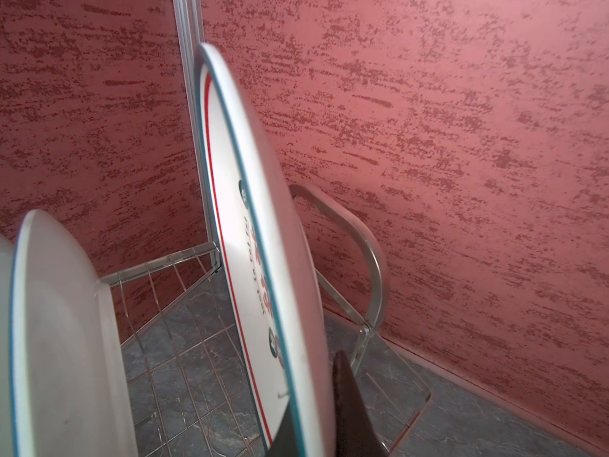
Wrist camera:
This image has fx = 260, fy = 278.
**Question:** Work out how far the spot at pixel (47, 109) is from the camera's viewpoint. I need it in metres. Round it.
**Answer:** The spot at pixel (47, 109) sits about 0.37 metres away.

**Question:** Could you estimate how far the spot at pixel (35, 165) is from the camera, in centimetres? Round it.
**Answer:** Estimated at 38 centimetres.

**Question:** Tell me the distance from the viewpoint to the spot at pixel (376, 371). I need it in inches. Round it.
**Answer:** 21 inches or so.

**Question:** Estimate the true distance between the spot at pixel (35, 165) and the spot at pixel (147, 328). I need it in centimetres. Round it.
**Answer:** 36 centimetres or so.

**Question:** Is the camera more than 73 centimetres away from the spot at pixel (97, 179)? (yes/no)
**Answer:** No

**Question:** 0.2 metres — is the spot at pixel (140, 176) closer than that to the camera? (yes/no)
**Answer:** No

